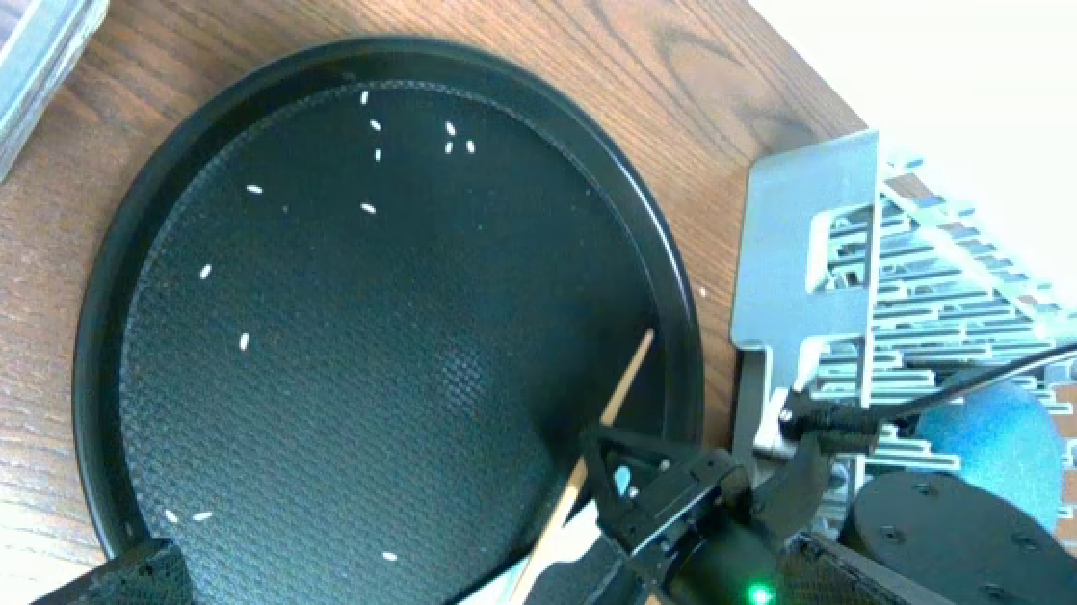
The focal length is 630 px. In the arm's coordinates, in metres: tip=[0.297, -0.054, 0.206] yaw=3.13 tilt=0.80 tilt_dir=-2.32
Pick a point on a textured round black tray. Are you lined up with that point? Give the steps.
Textured round black tray: at (444, 309)
Where the gripper would land, going straight down: (202, 466)
Error right in the picture ≈ 0.117 m
Error up in the picture ≈ 0.079 m
Picture right, in the arm's axes = (cos(yaw), sin(yaw)) = (cos(3.13), sin(3.13)) = (-1.000, 0.012)
Picture up, in the arm's axes = (-sin(yaw), cos(yaw)) = (-0.012, -1.000)
Move = error right × picture right + error up × picture up = 0.117 × (-1.000, 0.012) + 0.079 × (-0.012, -1.000) = (-0.118, -0.078) m
Target = tip + move = (0.297, -0.054) + (-0.118, -0.078) = (0.179, -0.132) m
Distance to move = √((-0.118)² + (-0.078)²) = 0.141 m
Lined up (within 0.02 m)? 0.141 ≥ 0.02, so no
